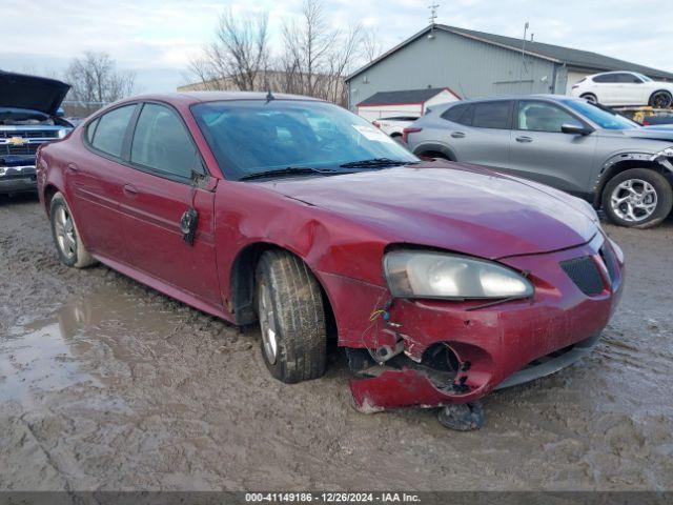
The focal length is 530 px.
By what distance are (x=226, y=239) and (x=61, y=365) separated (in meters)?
1.23

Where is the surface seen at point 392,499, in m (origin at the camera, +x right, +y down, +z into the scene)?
(0.20, 0.90, 1.94)

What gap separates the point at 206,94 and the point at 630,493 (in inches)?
129

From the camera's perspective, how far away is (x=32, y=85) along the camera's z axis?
8.20m

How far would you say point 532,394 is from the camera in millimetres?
2598

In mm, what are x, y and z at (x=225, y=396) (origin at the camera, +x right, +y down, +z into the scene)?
(-551, 713, 2650)

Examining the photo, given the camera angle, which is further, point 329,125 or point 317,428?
point 329,125

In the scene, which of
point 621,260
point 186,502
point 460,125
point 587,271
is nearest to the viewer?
point 186,502

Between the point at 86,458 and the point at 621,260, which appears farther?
the point at 621,260

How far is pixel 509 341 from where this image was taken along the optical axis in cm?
202

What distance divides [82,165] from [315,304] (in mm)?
2643

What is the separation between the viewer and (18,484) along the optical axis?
6.71 ft

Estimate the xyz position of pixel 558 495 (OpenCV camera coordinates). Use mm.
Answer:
(808, 880, 1938)

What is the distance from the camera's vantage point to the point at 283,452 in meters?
2.21

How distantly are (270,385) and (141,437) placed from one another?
666 mm

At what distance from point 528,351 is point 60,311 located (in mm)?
3271

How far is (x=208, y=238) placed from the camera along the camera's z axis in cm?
291

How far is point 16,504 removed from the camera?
76.4 inches

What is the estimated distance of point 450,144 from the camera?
767 cm

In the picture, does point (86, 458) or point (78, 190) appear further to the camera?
point (78, 190)

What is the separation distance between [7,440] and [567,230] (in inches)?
104

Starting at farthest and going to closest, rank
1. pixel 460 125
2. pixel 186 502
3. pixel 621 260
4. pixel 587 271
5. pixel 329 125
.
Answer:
pixel 460 125 > pixel 329 125 > pixel 621 260 > pixel 587 271 > pixel 186 502

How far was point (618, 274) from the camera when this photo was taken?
8.50 ft
